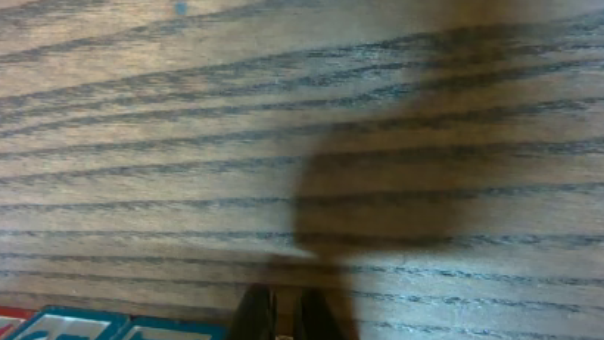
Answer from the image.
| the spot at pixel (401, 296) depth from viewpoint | 11 centimetres. |
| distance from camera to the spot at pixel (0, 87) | 12 centimetres. |
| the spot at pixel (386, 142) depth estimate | 10 centimetres. |
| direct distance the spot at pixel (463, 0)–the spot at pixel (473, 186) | 4 centimetres. |
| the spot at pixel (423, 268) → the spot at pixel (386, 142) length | 3 centimetres. |
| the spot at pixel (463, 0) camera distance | 8 centimetres. |
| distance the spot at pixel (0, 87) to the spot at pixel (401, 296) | 11 centimetres. |
